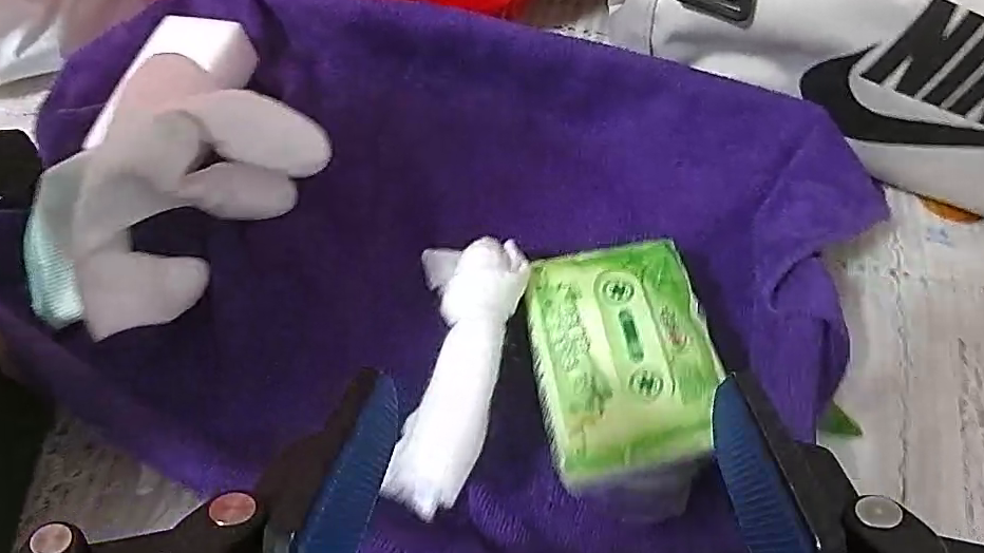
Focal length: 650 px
Operator: Does the small green tissue pack surpass 3 inches in width? Write 1 for yes and 0 for no.
Robot: 0
Operator: camera to the small green tissue pack distance pls
[inches] Round it.
Robot: 7 inches
